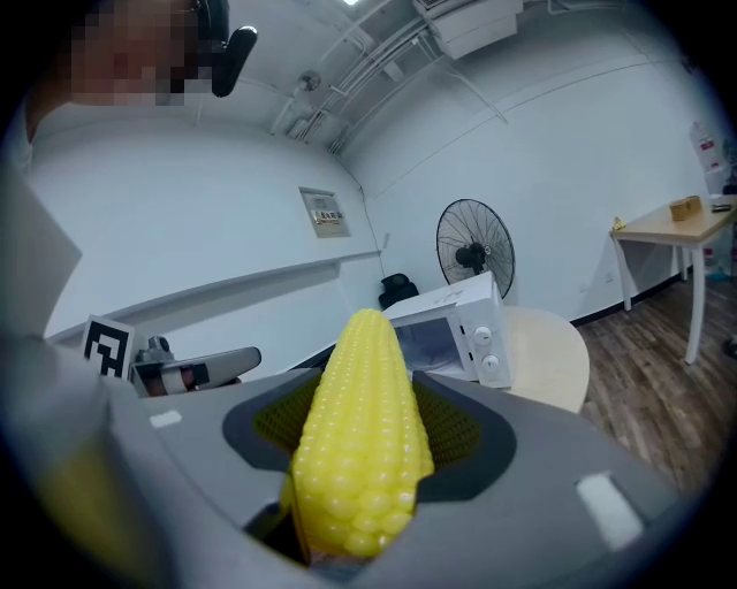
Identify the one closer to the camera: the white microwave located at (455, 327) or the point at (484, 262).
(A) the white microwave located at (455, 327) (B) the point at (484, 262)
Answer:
A
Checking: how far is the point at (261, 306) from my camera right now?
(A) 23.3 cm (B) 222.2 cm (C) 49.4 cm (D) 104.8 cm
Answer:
D
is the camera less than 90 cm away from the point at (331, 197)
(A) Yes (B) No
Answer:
B
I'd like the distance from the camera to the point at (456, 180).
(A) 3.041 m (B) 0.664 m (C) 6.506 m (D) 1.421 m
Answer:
D
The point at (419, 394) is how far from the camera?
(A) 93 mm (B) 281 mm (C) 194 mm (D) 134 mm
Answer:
A
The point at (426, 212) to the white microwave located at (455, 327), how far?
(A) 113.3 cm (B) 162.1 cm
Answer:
B
